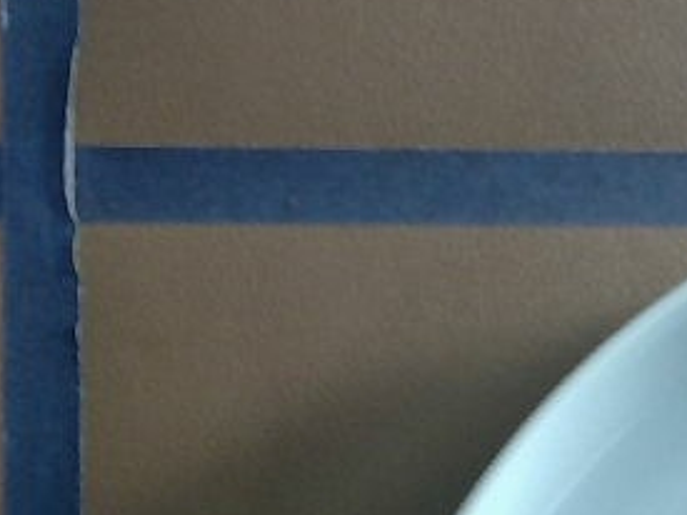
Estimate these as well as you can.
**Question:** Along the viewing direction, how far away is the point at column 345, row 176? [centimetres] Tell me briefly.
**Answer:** About 15.6 cm from the camera.

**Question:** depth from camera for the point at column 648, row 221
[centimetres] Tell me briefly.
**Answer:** The point at column 648, row 221 sits about 16.0 cm away.

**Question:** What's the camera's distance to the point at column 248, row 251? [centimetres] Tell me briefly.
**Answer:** 15.5 cm.

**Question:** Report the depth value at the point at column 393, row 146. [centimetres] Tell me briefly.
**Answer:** Looks like 15.8 cm.

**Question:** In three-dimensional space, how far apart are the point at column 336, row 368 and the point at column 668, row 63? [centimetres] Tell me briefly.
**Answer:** 6.1 cm

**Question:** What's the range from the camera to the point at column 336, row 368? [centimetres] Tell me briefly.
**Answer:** Estimated at 15.4 cm.

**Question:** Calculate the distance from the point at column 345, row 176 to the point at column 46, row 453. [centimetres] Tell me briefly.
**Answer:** Roughly 5.3 cm.

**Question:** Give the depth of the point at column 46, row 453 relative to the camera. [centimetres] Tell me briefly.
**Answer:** About 14.9 cm from the camera.

